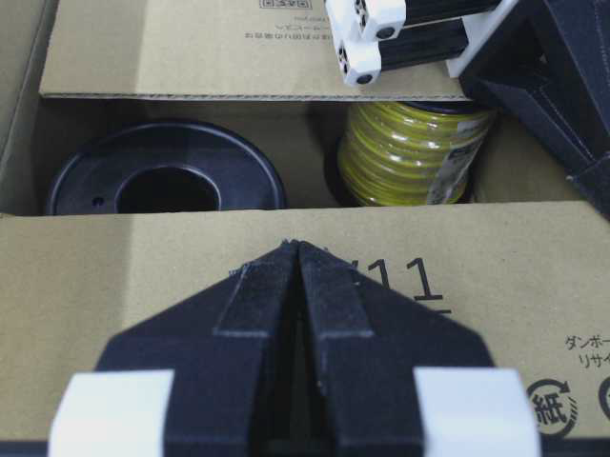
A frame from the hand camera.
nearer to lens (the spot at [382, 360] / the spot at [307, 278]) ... the spot at [382, 360]
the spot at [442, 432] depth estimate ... 7.8 centimeters
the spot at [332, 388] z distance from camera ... 8.2 centimeters
